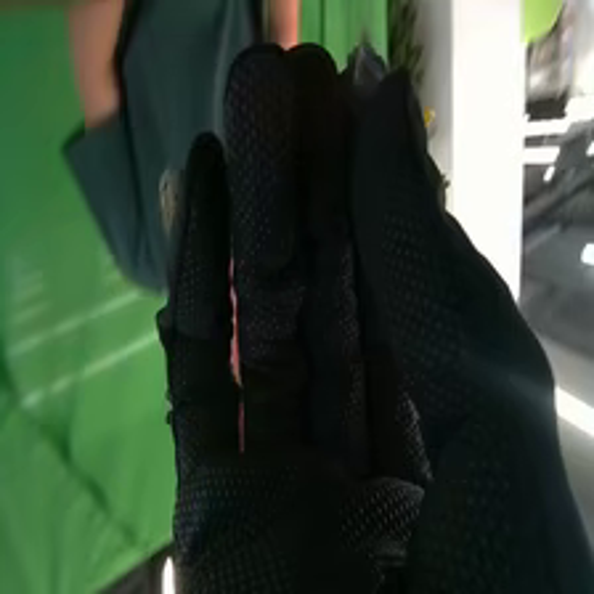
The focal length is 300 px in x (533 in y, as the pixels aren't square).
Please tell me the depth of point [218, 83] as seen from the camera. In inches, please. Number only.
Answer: 26.1
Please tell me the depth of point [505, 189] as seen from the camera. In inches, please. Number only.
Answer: 101.7
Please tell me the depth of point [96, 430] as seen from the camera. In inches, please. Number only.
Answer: 44.8
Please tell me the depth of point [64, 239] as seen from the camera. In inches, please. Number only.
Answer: 39.2
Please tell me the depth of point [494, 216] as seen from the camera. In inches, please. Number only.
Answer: 102.1
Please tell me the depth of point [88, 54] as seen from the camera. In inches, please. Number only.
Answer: 22.7
